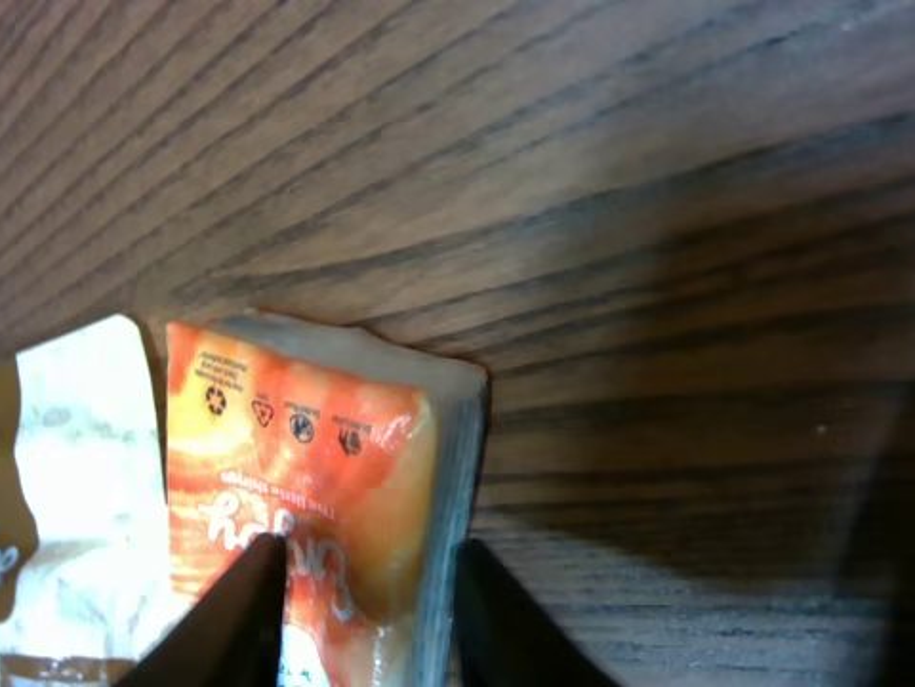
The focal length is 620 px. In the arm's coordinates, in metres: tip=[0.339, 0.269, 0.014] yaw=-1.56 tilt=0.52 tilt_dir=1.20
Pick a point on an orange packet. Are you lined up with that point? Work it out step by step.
Orange packet: at (315, 449)
Going straight down, the gripper lands at: (374, 567)
Error right in the picture ≈ -0.009 m
Error up in the picture ≈ 0.019 m
Picture right, in the arm's axes = (cos(yaw), sin(yaw)) = (cos(-1.56), sin(-1.56)) = (0.011, -1.000)
Picture up, in the arm's axes = (-sin(yaw), cos(yaw)) = (1.000, 0.011)
Move = error right × picture right + error up × picture up = -0.009 × (0.011, -1.000) + 0.019 × (1.000, 0.011) = (0.019, 0.009) m
New position = tip + move = (0.339, 0.269) + (0.019, 0.009) = (0.358, 0.278) m
Length of the move = √(0.019² + 0.009²) = 0.021 m
Lined up (within 0.02 m)? 0.021 ≥ 0.02, so no
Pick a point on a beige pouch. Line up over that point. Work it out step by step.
Beige pouch: at (21, 516)
Going straight down, the gripper lands at: (374, 567)
Error right in the picture ≈ -0.102 m
Error up in the picture ≈ -0.022 m (as if seen from straight overhead; perspective puts the point's pixel above the landing spot)
Picture right, in the arm's axes = (cos(yaw), sin(yaw)) = (cos(-1.56), sin(-1.56)) = (0.011, -1.000)
Picture up, in the arm's axes = (-sin(yaw), cos(yaw)) = (1.000, 0.011)
Move = error right × picture right + error up × picture up = -0.102 × (0.011, -1.000) + (-0.022) × (1.000, 0.011) = (-0.023, 0.102) m
New position = tip + move = (0.339, 0.269) + (-0.023, 0.102) = (0.316, 0.371) m
Length of the move = √((-0.023)² + 0.102²) = 0.105 m
Lined up before the move (within 0.02 m)? 0.105 ≥ 0.02, so no
